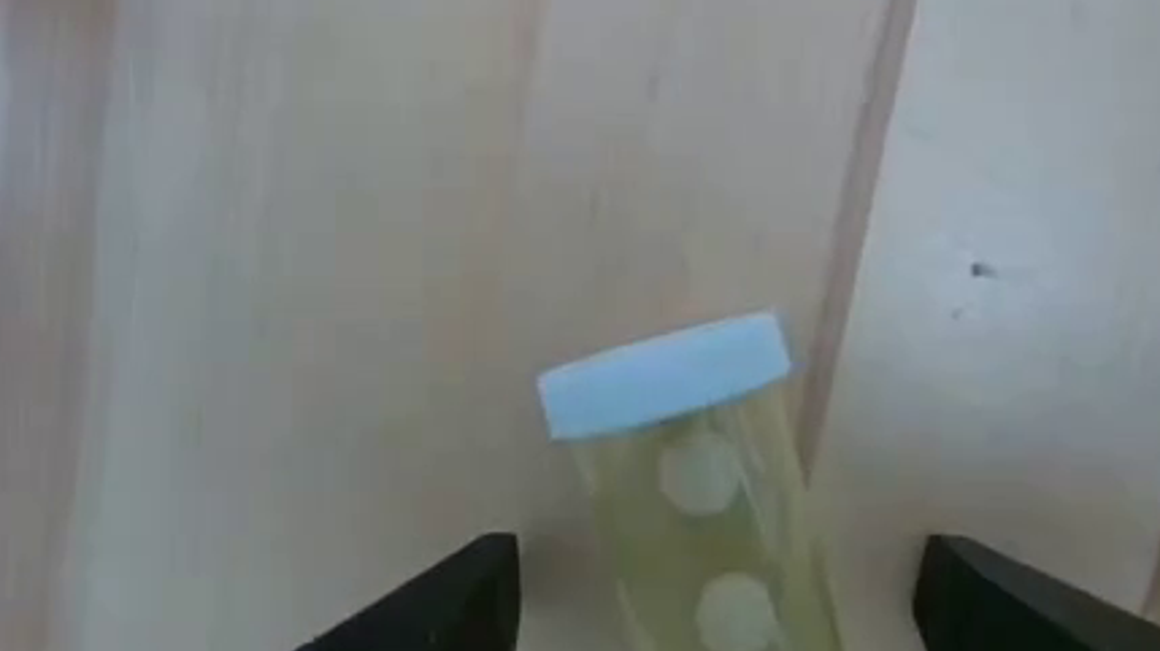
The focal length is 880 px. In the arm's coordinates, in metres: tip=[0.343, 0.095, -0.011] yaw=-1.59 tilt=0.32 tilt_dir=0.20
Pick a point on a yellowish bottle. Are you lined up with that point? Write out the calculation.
Yellowish bottle: pixel (666, 406)
Going straight down, the gripper lands at: (730, 568)
Gap right in the image ≈ -0.007 m
Gap up in the image ≈ 0.021 m
Image right, in the arm's axes = (cos(yaw), sin(yaw)) = (cos(-1.59), sin(-1.59)) = (-0.019, -1.000)
Image up, in the arm's axes = (-sin(yaw), cos(yaw)) = (1.000, -0.019)
Move = gap right · image right + gap up · image up = -0.007 · (-0.019, -1.000) + 0.021 · (1.000, -0.019) = (0.021, 0.007) m
New position = tip + move = (0.343, 0.095) + (0.021, 0.007) = (0.364, 0.102) m
Length of the move = √(0.021² + 0.007²) = 0.022 m
Lined up (within 0.02 m)? 0.022 ≥ 0.02, so no
